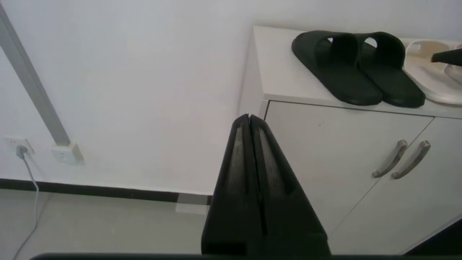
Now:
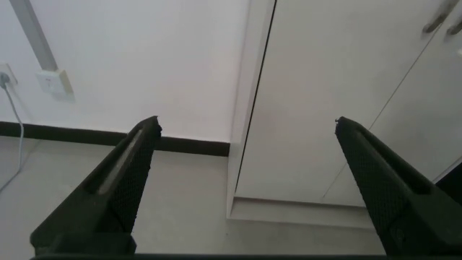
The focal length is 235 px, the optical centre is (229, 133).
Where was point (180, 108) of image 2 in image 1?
[179, 172]
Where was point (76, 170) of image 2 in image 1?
[86, 224]
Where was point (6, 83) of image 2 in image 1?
[25, 153]
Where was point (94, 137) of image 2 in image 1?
[101, 191]
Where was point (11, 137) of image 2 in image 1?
[25, 191]
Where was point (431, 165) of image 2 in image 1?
[393, 243]
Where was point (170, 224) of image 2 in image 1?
out of view
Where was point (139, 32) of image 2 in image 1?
[143, 119]
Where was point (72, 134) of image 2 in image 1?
[81, 189]
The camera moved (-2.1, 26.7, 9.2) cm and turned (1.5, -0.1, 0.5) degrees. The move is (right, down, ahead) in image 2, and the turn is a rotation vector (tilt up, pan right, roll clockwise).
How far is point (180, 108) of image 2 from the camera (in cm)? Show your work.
Same point in image 1: (179, 172)
Lens distortion: small
With the camera's turn undone = (179, 172) rotated by (-1.5, 0.1, -0.5) degrees = (180, 179)
Parallax in y = 179 - 108 = 71 px
Pixels from centre = 179 - 133 = 46 px
Depth = (focal length * move down - pixels from centre * move ahead) / parallax = (235 * 26.7 - 46 * 9.2) / 71 = (6274.5 - 423.2) / 71 = 5851.3 / 71 = 82.4 cm
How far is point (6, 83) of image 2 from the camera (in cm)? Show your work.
Same point in image 1: (25, 153)
Lens distortion: small
With the camera's turn undone = (25, 153) rotated by (-1.5, 0.1, -0.5) degrees = (25, 161)
Parallax in y = 161 - 83 = 78 px
Pixels from centre = 161 - 133 = 28 px
Depth = (focal length * move down - pixels from centre * move ahead) / parallax = (235 * 26.7 - 28 * 9.2) / 78 = (6274.5 - 257.6) / 78 = 6016.9 / 78 = 77.1 cm
